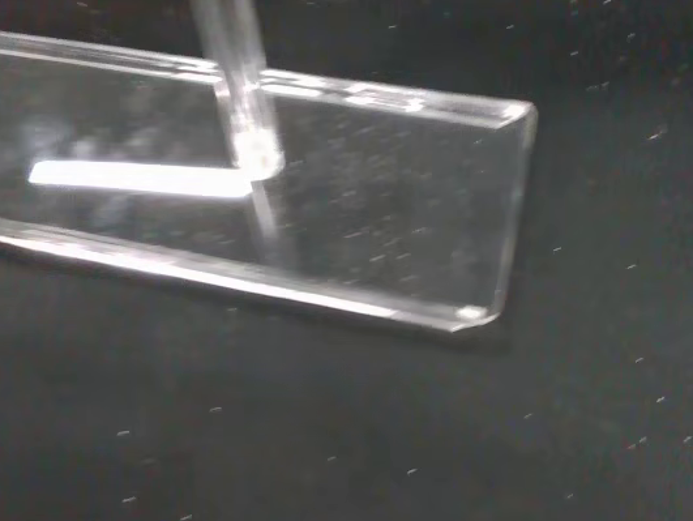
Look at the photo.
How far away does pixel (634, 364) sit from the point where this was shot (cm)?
26.9 cm.
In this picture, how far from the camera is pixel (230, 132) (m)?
0.326 m.
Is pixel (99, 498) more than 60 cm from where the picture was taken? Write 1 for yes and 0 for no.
0
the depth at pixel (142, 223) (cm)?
30.6 cm.
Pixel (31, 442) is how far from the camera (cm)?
26.6 cm.
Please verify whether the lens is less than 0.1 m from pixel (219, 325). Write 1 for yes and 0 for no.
0
